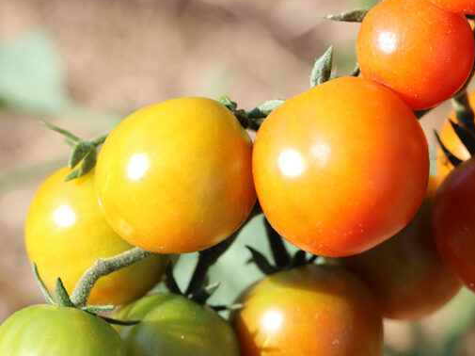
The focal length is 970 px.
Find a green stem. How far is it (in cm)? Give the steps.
Position in the image: (103, 271)
Endpoints: (71, 296), (141, 249)
Apparent span = sqrt((141 - 71)^2 + (296 - 249)^2) = 84 px
Real span ≈ 1.4 cm
Distance from the camera = focal length * real span / apparent span = 970 * 1.4 / 84 = 16.2 cm
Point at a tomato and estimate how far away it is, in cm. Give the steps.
Position in the image: (340, 168)
Endpoints: (274, 226), (405, 105)
Apparent span = sqrt((405 - 274)^2 + (226 - 105)^2) = 178 px
Real span ≈ 2.6 cm
Distance from the camera = focal length * real span / apparent span = 970 * 2.6 / 178 = 14.2 cm
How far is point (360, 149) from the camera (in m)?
0.142
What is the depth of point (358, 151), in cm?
14.1
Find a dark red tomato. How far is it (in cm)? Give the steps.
Position in the image: (406, 269)
Endpoints: (394, 318), (430, 180)
Apparent span = sqrt((430 - 394)^2 + (318 - 180)^2) = 143 px
Real span ≈ 2.7 cm
Distance from the camera = focal length * real span / apparent span = 970 * 2.7 / 143 = 18.3 cm
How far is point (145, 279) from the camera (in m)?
0.175
